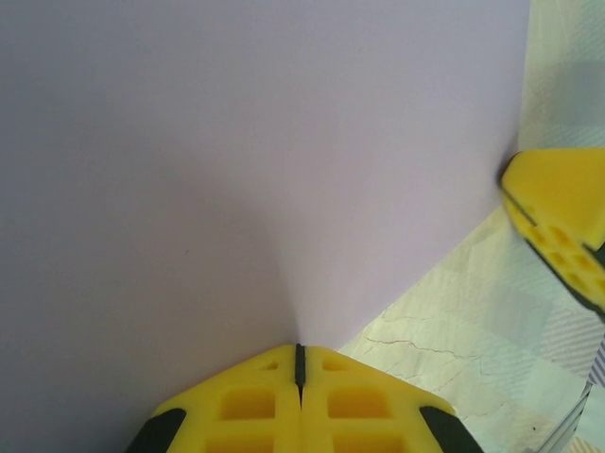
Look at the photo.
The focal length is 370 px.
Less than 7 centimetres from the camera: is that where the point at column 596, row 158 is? no
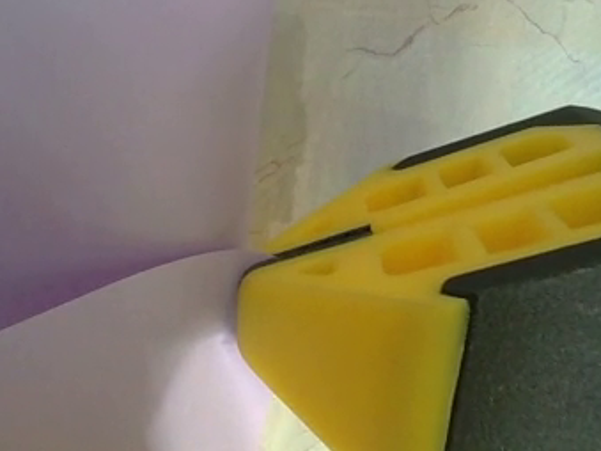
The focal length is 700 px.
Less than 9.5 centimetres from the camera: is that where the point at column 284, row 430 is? no
